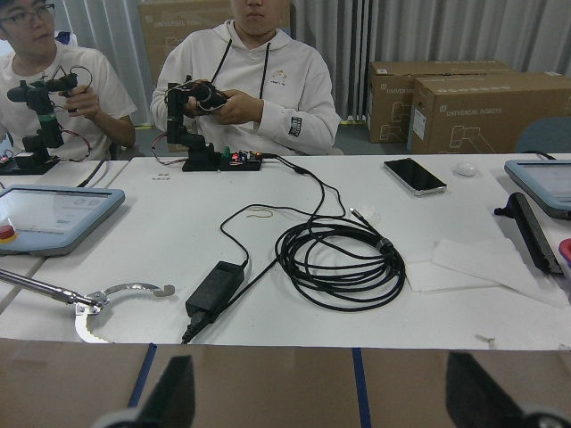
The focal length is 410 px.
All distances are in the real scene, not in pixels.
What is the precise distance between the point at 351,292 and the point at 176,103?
26.08 inches

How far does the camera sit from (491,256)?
2.342 ft

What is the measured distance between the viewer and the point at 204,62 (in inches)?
51.82

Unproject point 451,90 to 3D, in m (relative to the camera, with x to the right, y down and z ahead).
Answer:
(0.942, -0.712, 2.388)

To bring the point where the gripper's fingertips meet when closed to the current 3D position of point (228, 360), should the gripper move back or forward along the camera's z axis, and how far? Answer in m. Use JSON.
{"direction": "forward", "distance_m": 0.307}

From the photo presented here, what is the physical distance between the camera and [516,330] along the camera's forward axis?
579 mm

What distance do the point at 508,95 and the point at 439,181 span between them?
1.787 meters

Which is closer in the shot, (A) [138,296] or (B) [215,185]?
(A) [138,296]

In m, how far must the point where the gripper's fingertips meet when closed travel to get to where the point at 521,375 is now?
0.382

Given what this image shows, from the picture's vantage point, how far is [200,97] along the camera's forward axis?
1054 mm

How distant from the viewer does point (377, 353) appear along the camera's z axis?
1.534 ft

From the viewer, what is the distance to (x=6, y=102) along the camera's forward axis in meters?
1.315

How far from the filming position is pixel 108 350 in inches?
19.02

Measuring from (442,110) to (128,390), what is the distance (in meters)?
2.336

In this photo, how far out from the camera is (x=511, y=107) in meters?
2.381

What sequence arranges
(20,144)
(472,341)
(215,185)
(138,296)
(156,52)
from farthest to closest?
(156,52)
(20,144)
(215,185)
(138,296)
(472,341)

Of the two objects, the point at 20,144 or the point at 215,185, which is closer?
the point at 215,185

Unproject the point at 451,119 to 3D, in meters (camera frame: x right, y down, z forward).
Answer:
(0.947, -0.551, 2.403)

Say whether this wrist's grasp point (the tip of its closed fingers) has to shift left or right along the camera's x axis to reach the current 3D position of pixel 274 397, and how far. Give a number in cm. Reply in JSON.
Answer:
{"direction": "left", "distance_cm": 2.5}

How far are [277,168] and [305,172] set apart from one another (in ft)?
0.239

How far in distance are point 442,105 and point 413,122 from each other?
35.1 cm

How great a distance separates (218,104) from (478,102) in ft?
5.988

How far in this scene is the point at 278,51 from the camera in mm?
1313

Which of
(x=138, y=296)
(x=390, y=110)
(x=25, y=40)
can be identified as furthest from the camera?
(x=390, y=110)

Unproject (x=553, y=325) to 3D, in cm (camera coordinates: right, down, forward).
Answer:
(37.7, 15.7, 58.4)

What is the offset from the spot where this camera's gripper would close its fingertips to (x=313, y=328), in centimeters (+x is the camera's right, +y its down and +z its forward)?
(2.6, 10.8, 43.8)

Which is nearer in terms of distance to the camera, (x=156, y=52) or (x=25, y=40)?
(x=25, y=40)
